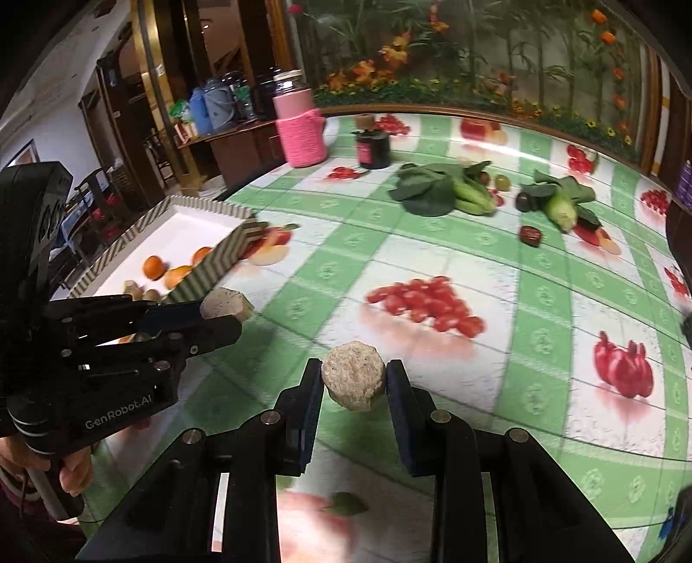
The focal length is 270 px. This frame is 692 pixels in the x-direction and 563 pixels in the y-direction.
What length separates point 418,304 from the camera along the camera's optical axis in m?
0.203

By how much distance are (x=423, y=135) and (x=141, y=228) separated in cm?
52.8

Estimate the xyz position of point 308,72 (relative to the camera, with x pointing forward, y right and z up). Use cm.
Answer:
(101.2, -23.6, 118.7)

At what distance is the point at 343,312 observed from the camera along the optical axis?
0.208 metres

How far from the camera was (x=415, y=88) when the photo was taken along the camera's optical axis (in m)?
0.905

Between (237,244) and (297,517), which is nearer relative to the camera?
(297,517)

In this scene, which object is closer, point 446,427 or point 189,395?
point 446,427

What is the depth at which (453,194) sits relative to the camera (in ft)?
0.882

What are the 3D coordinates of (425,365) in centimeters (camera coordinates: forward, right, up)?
(16.9, 4.8, -4.5)

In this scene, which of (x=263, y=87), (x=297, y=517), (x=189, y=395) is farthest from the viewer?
(x=263, y=87)

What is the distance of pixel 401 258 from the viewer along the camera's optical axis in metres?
0.241

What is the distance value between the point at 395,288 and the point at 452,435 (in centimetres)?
15.9

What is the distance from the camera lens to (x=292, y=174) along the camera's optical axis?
424mm

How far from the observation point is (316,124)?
390 millimetres

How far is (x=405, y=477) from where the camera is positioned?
0.123 m

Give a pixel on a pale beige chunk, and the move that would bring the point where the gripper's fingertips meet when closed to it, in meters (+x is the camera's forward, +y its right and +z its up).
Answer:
(353, 380), offset (-0.023, -0.001, 0.002)

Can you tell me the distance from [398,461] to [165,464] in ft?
0.401

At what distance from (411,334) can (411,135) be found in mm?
439
